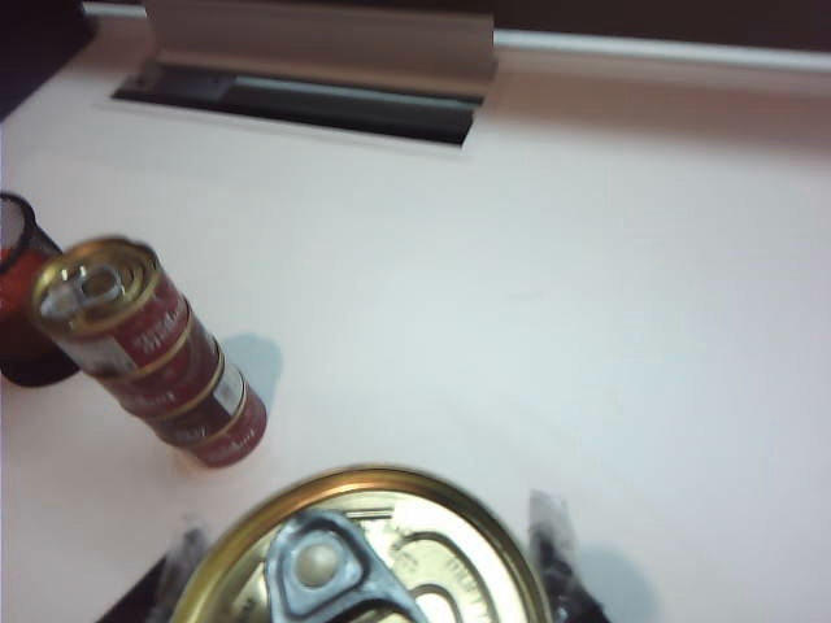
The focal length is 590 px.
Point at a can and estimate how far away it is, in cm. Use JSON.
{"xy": [368, 544], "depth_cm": 8.9}
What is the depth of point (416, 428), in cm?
34.1
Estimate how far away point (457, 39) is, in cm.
50.8
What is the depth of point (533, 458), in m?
0.322
